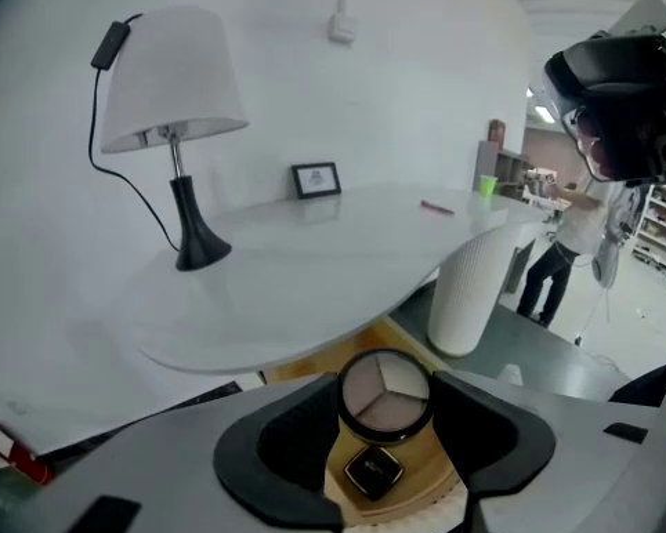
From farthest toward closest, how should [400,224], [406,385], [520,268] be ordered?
[520,268], [400,224], [406,385]

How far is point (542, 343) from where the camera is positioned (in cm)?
80.3

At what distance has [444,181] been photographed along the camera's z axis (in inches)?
39.63

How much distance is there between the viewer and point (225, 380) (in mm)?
839

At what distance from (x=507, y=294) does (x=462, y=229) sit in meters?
1.870

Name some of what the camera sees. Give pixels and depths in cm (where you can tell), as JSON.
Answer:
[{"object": "white round tabletop", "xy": [350, 264], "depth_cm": 28.1}, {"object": "white-shaded lamp", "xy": [169, 93]}]

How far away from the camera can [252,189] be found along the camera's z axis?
2.091ft

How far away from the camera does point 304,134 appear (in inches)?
24.85

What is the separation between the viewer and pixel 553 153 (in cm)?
282.6

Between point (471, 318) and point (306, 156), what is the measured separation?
2.945 feet

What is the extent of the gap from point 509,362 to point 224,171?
1.462m

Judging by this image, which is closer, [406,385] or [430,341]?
[406,385]

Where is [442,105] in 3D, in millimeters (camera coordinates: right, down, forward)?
(497, -813, 789)

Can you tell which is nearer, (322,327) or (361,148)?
(322,327)

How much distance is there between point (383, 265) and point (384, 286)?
0.153ft

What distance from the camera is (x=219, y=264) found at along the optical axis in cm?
31.9

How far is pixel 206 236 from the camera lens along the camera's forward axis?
33.3 cm

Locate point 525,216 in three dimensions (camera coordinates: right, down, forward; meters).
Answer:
(0.577, -0.164, 0.460)
